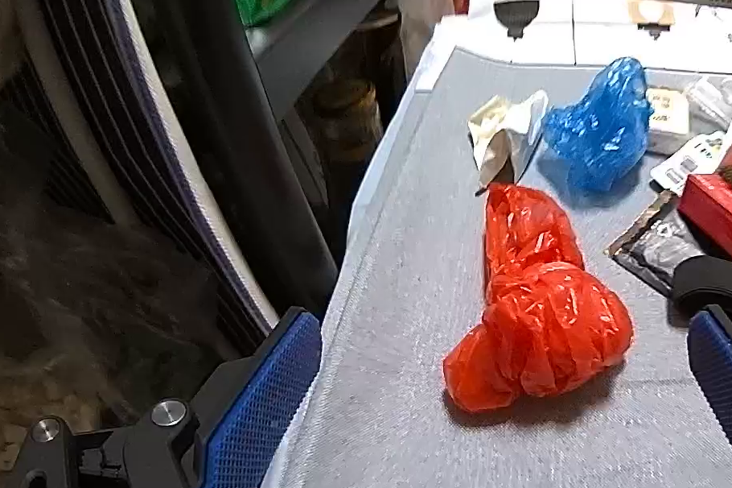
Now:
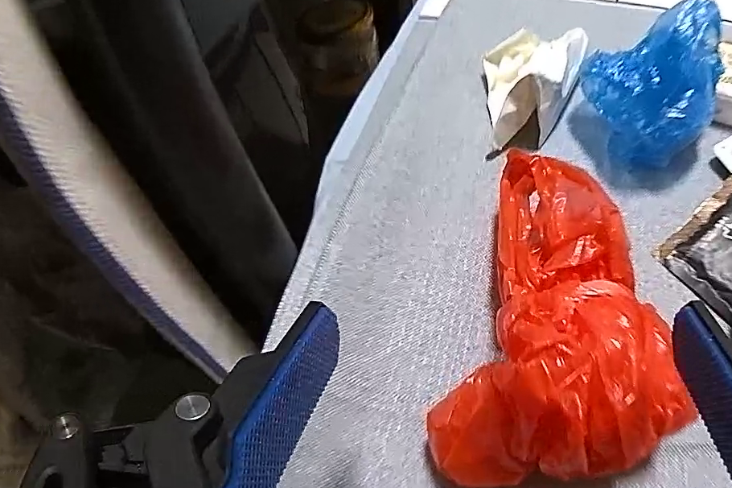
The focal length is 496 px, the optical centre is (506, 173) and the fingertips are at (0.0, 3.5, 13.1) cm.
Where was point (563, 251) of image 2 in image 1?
[529, 244]
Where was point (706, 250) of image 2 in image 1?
[645, 246]
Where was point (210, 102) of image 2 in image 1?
[280, 152]
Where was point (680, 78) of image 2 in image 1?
[612, 120]
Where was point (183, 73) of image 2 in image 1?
[261, 128]
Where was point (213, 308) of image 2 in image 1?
[277, 312]
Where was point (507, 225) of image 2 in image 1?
[492, 236]
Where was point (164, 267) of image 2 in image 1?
[243, 281]
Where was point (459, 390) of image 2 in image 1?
[463, 340]
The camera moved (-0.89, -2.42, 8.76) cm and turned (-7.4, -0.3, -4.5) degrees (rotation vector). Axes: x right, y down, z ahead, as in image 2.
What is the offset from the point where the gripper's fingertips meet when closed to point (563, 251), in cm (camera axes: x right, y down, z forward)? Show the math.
Match in image 1: (529, 244)
Lens distortion: small
Without the rotation = (529, 244) rotated by (7.4, 0.3, 4.5) degrees = (528, 181)
Disparity in y = 181 - 251 = -70 px
Pixels from centre = 181 - 173 = 8 px
Depth = (focal length × move down - pixels from centre × move ahead) / disparity = (496 × (-2.42) - 8 × 8.76) / (-70) = (-1200.32 - 70.08) / (-70) = -1270.4 / (-70) = 18.1 cm
Right of the camera = (x - centre x) × depth / focal length = (563 - 506) × 18.1 / 496 = 2.1 cm
Down from the camera = (y - centre y) × depth / focal length = (251 - 173) × 18.1 / 496 = 2.8 cm
Offset = (right, down, depth) - fingertips = (2.1, 2.8, 18.1) - (0.0, 3.5, 13.1) = (2.1, -0.7, 5.0) cm
Between the fingers? no
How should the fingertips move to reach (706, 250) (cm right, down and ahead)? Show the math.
Match in image 1: (645, 246)
Lens distortion: too large to triangulate
Depth ≈ 22.9 cm
Right of the camera ≈ 9.9 cm
Down from the camera ≈ 3.8 cm
Offset = (right, down, depth) - fingertips = (9.9, 3.8, 22.9) - (0.0, 3.5, 13.1) = (9.9, 0.3, 9.8) cm
Between the fingers? no
